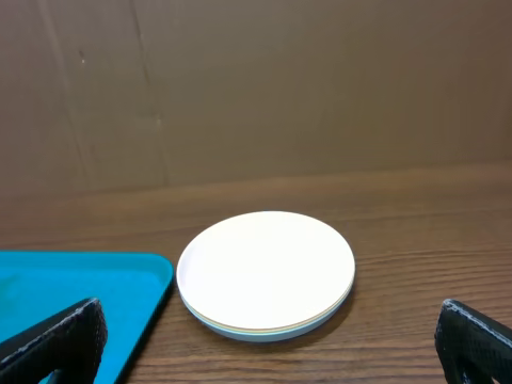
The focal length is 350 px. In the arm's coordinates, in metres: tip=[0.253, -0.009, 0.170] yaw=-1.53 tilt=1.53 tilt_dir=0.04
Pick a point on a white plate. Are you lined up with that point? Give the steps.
White plate: at (266, 266)
Spot straight below the gripper: below the picture
Gap right in the picture: about -0.018 m
Gap up in the picture: about 0.240 m
Picture right, in the arm's axes = (cos(yaw), sin(yaw)) = (cos(-1.53), sin(-1.53)) = (0.041, -0.999)
Picture up, in the arm's axes = (-sin(yaw), cos(yaw)) = (0.999, 0.041)
Move = gap right * picture right + gap up * picture up = -0.018 * (0.041, -0.999) + 0.240 * (0.999, 0.041) = (0.239, 0.028) m
Target = tip + move = (0.253, -0.009) + (0.239, 0.028) = (0.492, 0.019) m
Distance to move = sqrt(0.239^2 + 0.028^2) = 0.241 m
Lined up (within 0.02 m)? 0.241 >= 0.02, so no
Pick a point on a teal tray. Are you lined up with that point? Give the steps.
Teal tray: at (0, 289)
Spot straight below the gripper: below the picture
Gap right in the picture: about -0.330 m
Gap up in the picture: about 0.235 m
Picture right, in the arm's axes = (cos(yaw), sin(yaw)) = (cos(-1.53), sin(-1.53)) = (0.041, -0.999)
Picture up, in the arm's axes = (-sin(yaw), cos(yaw)) = (0.999, 0.041)
Move = gap right * picture right + gap up * picture up = -0.330 * (0.041, -0.999) + 0.235 * (0.999, 0.041) = (0.221, 0.339) m
Target = tip + move = (0.253, -0.009) + (0.221, 0.339) = (0.474, 0.330) m
Distance to move = sqrt(0.221^2 + 0.339^2) = 0.405 m
Lined up (within 0.02 m)? 0.405 >= 0.02, so no
